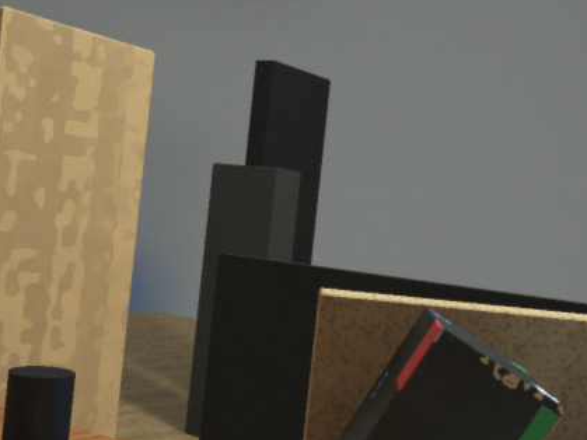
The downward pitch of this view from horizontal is 0 deg.
